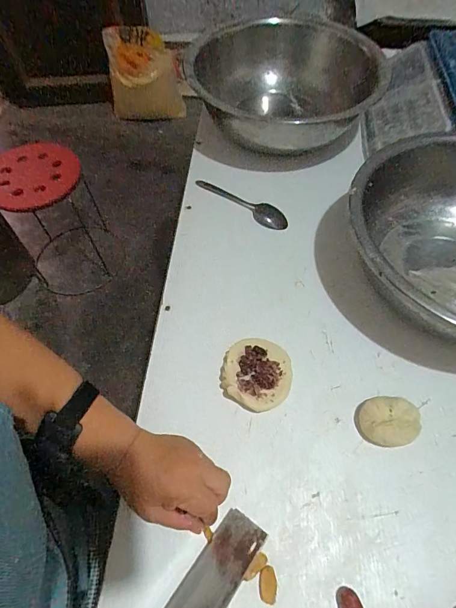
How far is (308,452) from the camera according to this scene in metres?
0.417

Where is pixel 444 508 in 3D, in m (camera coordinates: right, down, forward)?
(0.231, 0.218, 0.383)

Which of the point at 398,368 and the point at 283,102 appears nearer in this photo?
the point at 398,368

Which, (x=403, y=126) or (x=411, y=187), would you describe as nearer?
(x=411, y=187)

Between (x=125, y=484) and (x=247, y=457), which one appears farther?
(x=247, y=457)

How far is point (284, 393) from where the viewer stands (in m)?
0.442

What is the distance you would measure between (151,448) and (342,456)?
218 mm

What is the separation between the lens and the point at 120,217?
0.441 m

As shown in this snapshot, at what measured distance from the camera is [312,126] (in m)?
0.582

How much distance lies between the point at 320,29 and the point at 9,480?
822 mm

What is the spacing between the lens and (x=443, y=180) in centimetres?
55.6

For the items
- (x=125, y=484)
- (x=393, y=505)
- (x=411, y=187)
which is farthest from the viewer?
(x=411, y=187)

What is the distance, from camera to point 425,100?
2.122ft

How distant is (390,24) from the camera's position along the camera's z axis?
99.4 centimetres

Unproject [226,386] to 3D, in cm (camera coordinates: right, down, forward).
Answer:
(-0.2, 9.9, 43.1)

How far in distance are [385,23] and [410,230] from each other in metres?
0.790

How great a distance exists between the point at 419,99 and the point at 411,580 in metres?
0.728

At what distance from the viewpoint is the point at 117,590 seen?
354 mm

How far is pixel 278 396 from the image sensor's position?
0.439 meters

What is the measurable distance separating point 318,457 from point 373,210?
38.3cm

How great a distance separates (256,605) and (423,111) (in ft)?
2.511

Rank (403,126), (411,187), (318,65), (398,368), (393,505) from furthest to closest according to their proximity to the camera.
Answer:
(318,65)
(403,126)
(411,187)
(398,368)
(393,505)

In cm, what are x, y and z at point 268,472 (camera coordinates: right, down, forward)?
(4.5, 18.9, 40.4)
